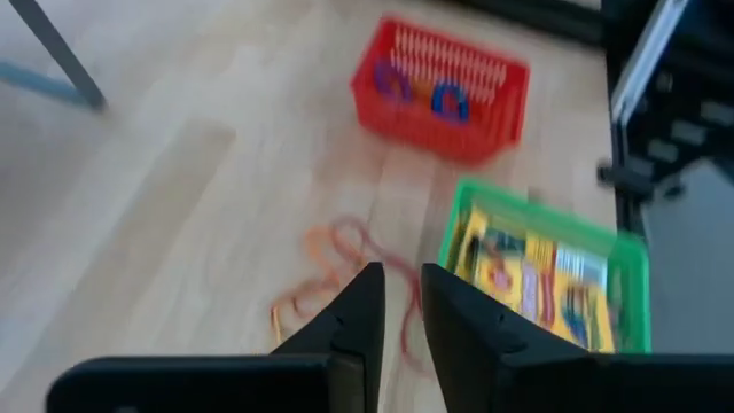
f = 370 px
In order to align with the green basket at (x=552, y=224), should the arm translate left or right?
right

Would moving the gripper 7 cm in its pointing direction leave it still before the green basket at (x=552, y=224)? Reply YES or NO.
YES

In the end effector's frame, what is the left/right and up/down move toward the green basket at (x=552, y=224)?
13.0 cm to the right / 5.2 cm down

